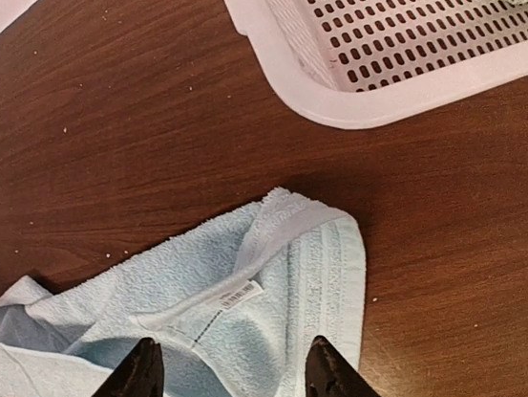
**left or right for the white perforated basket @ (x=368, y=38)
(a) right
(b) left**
(a) right

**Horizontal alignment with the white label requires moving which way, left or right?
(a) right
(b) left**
(a) right

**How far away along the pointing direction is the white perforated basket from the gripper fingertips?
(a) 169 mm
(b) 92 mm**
(a) 169 mm

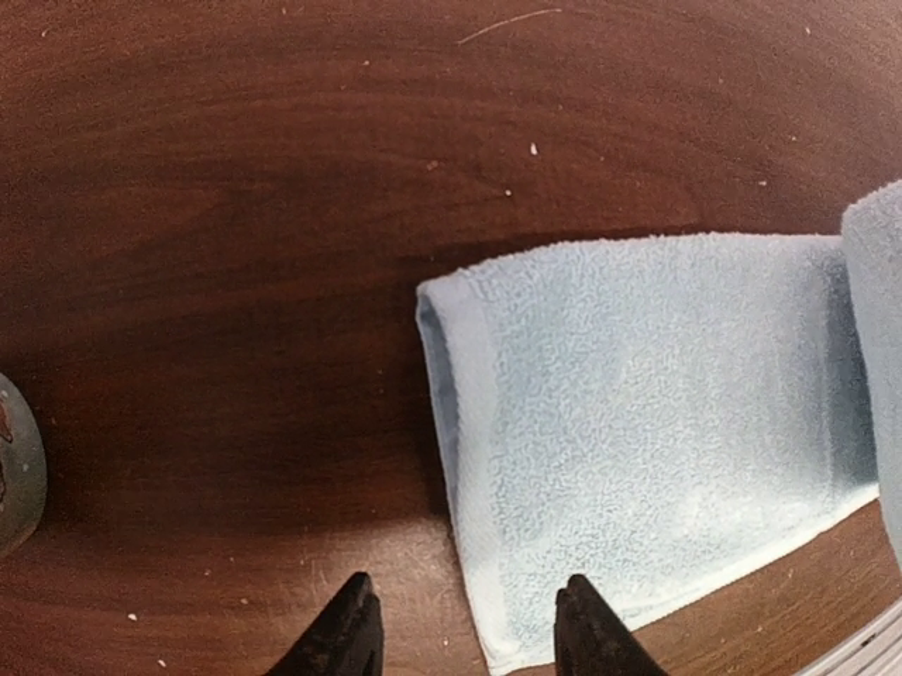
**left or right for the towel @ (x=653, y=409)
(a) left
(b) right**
(b) right

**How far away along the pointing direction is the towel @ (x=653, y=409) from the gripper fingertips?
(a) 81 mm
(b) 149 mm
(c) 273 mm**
(a) 81 mm

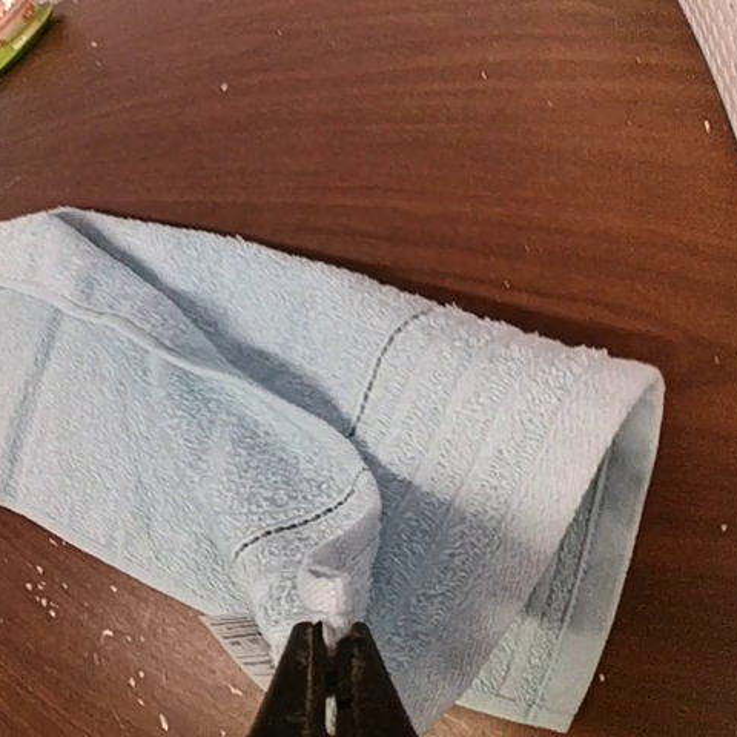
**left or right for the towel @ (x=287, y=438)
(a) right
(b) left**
(b) left

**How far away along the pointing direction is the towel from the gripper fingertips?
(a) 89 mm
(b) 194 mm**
(a) 89 mm

